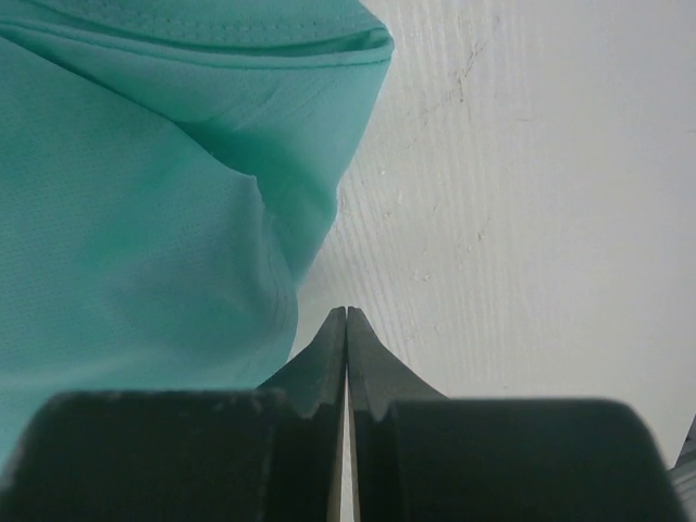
Looking at this photo, what's the depth of the spot at pixel (398, 383)?
A) 168 millimetres B) 706 millimetres C) 82 millimetres D) 345 millimetres
C)
From where the camera stands, is the spot at pixel (303, 110) or the spot at pixel (562, 214) closer?
A) the spot at pixel (562, 214) B) the spot at pixel (303, 110)
B)
Taking the spot at pixel (433, 116) as the closer one, how much farther is the spot at pixel (486, 271)?
A) 106 millimetres B) 50 millimetres
B)
Camera distance of the spot at pixel (667, 281)?
A) 250 millimetres B) 380 millimetres
A)
Quick one: depth of the spot at pixel (257, 58)?
A) 113 millimetres B) 196 millimetres
A)
Estimate the true distance between the spot at pixel (667, 281) and the spot at pixel (257, 58).
A) 262 millimetres B) 161 millimetres
A)
